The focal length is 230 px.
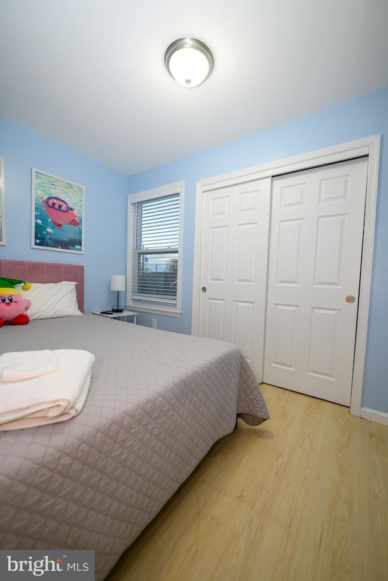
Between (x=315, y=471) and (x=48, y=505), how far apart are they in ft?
4.52

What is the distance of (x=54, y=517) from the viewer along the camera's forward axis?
1.92 feet

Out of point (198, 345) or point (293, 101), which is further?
point (293, 101)

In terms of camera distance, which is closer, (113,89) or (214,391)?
(214,391)

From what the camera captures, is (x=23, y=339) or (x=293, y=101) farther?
(x=293, y=101)

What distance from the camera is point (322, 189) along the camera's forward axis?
2051 millimetres

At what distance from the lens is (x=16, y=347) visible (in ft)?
4.34

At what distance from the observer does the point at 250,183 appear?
2402 mm

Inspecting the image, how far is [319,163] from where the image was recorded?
2.01 meters

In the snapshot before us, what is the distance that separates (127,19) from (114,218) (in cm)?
218

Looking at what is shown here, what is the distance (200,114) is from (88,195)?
172 centimetres

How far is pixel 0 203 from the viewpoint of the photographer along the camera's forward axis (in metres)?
2.27

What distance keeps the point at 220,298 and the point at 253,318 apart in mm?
453

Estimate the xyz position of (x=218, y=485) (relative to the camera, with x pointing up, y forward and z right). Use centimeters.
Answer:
(-103, 121, 13)

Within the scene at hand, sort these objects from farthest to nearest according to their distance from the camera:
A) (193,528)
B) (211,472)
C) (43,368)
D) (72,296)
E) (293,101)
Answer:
(72,296) → (293,101) → (211,472) → (193,528) → (43,368)

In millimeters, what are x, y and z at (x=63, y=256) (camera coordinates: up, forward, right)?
(410, 2781, -1583)

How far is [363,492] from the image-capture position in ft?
3.88

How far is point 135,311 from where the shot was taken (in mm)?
3473

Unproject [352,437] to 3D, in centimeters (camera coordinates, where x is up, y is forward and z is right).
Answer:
(-104, 160, 111)

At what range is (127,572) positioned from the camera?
0.84m

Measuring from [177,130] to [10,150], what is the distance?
1.69m

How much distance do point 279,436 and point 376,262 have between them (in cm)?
151

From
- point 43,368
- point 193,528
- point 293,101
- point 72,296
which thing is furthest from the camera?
point 72,296
